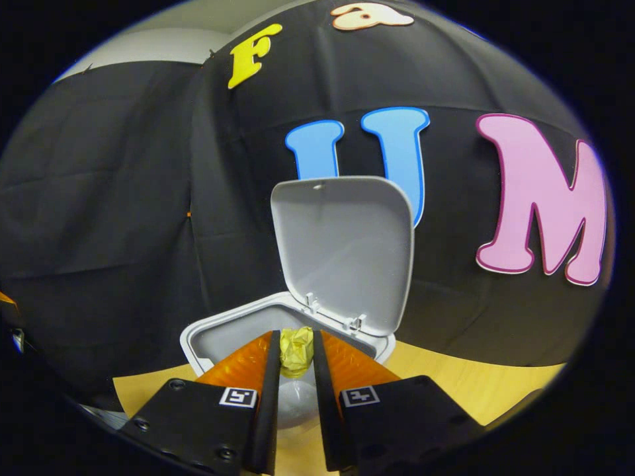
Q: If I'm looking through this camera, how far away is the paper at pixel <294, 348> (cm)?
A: 11.2 centimeters or so.
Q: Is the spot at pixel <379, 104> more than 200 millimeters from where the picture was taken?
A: yes
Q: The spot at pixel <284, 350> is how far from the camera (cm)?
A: That's 11.0 centimeters.
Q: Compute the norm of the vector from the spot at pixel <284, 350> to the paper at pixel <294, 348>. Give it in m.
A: Roughly 0.007 meters.
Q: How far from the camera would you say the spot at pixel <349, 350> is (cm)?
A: I'd estimate 10.6 centimeters.
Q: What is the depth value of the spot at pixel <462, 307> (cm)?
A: Close to 34.0 centimeters.
